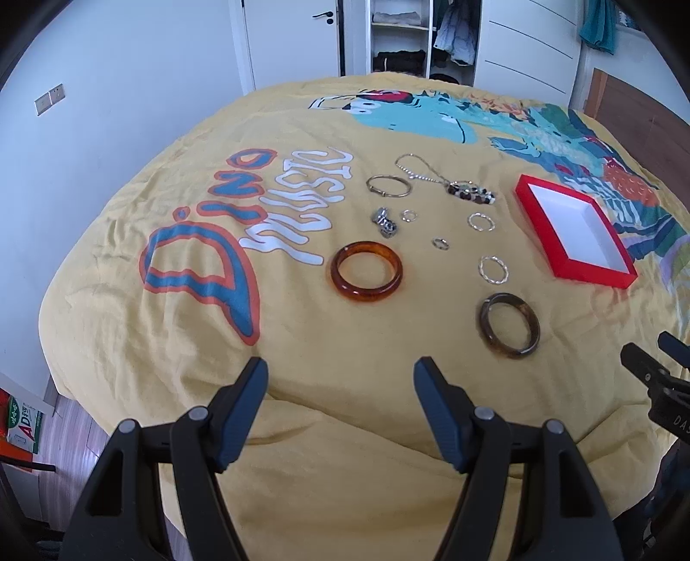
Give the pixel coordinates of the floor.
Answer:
[64,431]

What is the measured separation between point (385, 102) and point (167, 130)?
1.410m

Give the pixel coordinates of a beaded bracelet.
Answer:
[469, 192]

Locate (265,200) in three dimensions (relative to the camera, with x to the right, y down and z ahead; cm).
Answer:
(-10.8, -12.7, 34.7)

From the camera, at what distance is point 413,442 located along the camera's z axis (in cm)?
18.1

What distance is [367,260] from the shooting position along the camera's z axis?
0.283m

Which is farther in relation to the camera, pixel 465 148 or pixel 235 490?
pixel 465 148

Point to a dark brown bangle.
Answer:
(509, 325)

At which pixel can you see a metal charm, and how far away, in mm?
[385, 221], 325 mm

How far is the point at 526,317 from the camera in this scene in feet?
0.784

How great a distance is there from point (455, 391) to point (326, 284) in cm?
19.2

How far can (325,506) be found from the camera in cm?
13.3

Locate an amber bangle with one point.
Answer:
[367,272]

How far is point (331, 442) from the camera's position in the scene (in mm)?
164

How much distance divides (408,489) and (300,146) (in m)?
0.540

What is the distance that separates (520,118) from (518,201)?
720 millimetres

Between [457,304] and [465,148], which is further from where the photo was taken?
[465,148]

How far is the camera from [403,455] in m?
0.164

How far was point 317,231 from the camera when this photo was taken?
0.308 meters

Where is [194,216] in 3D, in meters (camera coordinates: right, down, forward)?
(-0.221, -0.112, 0.343)

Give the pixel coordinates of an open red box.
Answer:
(573, 228)

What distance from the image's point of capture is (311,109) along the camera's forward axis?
62.1 centimetres

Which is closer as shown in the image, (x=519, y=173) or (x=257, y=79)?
(x=519, y=173)
